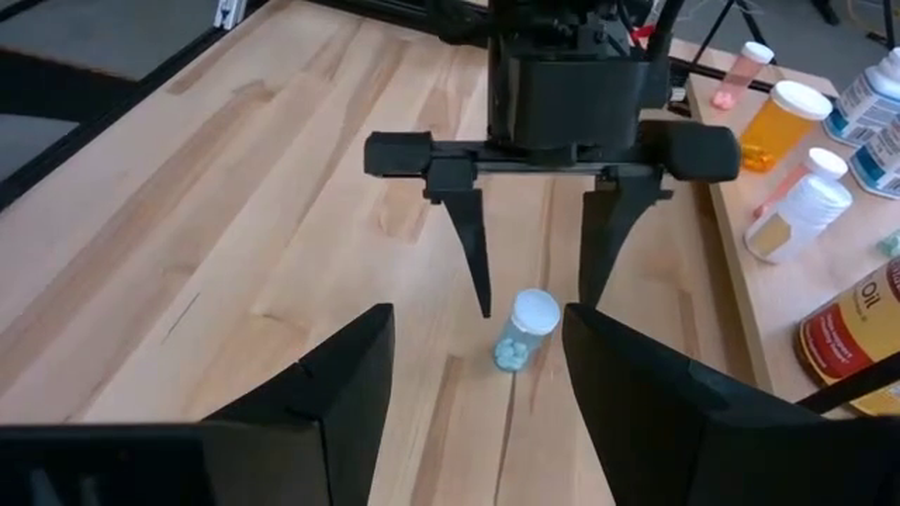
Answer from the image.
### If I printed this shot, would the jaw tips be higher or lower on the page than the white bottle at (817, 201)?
Lower

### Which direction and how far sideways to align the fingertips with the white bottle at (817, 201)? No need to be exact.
23 centimetres to the right

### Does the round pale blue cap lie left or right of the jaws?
Right

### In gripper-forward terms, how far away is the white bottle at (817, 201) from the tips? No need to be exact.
Roughly 19 centimetres

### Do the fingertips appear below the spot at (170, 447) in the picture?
No

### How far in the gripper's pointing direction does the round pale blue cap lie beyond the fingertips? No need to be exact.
Roughly 13 centimetres

